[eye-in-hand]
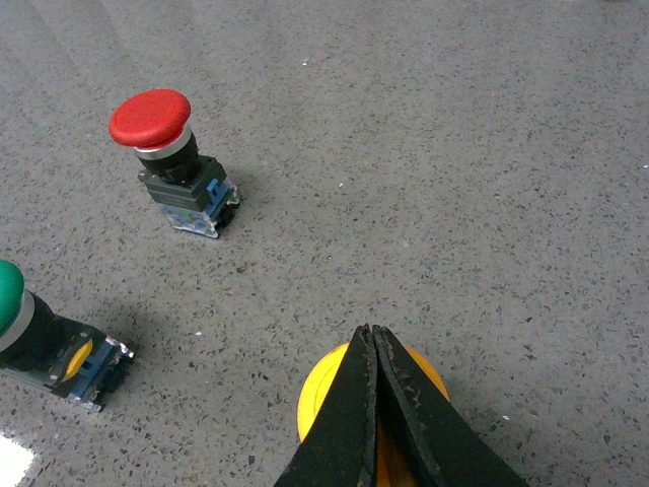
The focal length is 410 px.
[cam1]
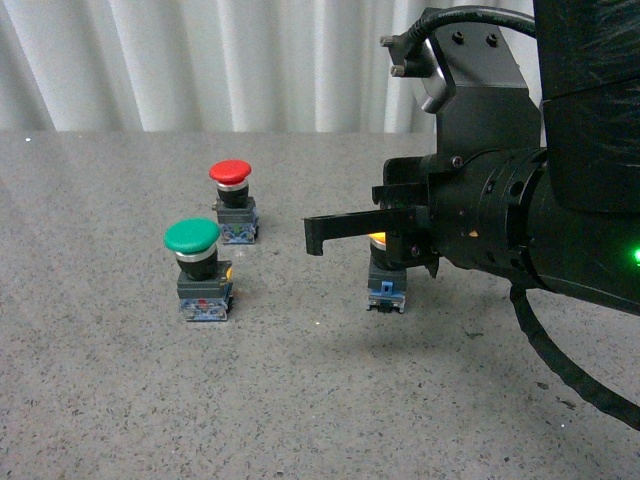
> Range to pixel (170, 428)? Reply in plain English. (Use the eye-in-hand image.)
Pixel (170, 428) lies at roughly 0.179 m from the camera.
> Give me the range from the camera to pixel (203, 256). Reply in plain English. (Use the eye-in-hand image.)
Along the camera's viewing axis, pixel (203, 256) is 0.233 m out.
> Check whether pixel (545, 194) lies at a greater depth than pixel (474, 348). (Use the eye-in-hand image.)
yes
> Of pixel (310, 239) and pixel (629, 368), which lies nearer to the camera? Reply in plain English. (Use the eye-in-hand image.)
In the comparison between pixel (310, 239) and pixel (629, 368), the closer to the camera is pixel (629, 368).
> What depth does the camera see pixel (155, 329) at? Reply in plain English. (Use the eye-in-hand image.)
The distance between the lens and pixel (155, 329) is 0.209 m.
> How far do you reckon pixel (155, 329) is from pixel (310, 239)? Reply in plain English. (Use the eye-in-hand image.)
The distance from pixel (155, 329) to pixel (310, 239) is 0.095 m.
